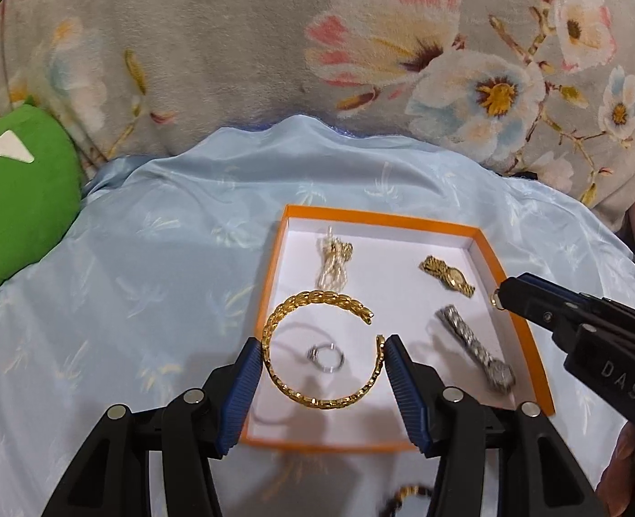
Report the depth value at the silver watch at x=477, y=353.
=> around 0.183 m
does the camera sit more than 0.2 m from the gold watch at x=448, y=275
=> yes
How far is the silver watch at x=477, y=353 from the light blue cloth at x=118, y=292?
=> around 0.300 m
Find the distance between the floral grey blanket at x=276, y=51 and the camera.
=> around 0.255 m
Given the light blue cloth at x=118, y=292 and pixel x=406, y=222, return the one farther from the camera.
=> pixel x=406, y=222
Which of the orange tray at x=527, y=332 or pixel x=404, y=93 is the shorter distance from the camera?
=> the orange tray at x=527, y=332
